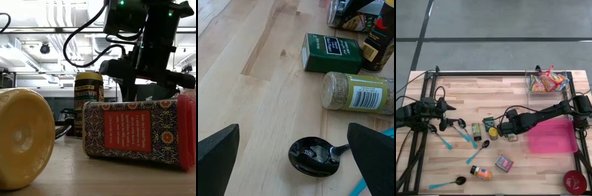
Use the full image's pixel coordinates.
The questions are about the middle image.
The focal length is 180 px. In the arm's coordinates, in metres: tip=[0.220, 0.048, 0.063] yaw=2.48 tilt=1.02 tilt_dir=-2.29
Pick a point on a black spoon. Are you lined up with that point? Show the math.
Black spoon: at (314, 155)
Spot straight below the gripper: (281, 169)
Error right in the picture ≈ 0.029 m
Error up in the picture ≈ 0.006 m
Picture right, in the arm's axes = (cos(yaw), sin(yaw)) = (cos(2.48), sin(2.48)) = (-0.789, 0.614)
Picture up, in the arm's axes = (-sin(yaw), cos(yaw)) = (-0.614, -0.789)
Move = error right × picture right + error up × picture up = 0.029 × (-0.789, 0.614) + 0.006 × (-0.614, -0.789) = (-0.027, 0.013) m
Goal = tip + move = (0.220, 0.048) + (-0.027, 0.013) = (0.193, 0.061) m
Length of the move = √((-0.027)² + 0.013²) = 0.030 m
Lined up (within 0.02 m)? 0.030 ≥ 0.02, so no
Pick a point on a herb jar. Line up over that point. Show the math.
Herb jar: at (369, 94)
Spot straight below the gripper: (281, 169)
Error right in the picture ≈ 0.095 m
Error up in the picture ≈ 0.072 m
Picture right, in the arm's axes = (cos(yaw), sin(yaw)) = (cos(2.48), sin(2.48)) = (-0.789, 0.614)
Picture up, in the arm's axes = (-sin(yaw), cos(yaw)) = (-0.614, -0.789)
Move = error right × picture right + error up × picture up = 0.095 × (-0.789, 0.614) + 0.072 × (-0.614, -0.789) = (-0.119, 0.002) m
Goal = tip + move = (0.220, 0.048) + (-0.119, 0.002) = (0.101, 0.050) m
Length of the move = √((-0.119)² + 0.002²) = 0.119 m
Already lined up (within 0.02 m)? 0.119 ≥ 0.02, so no
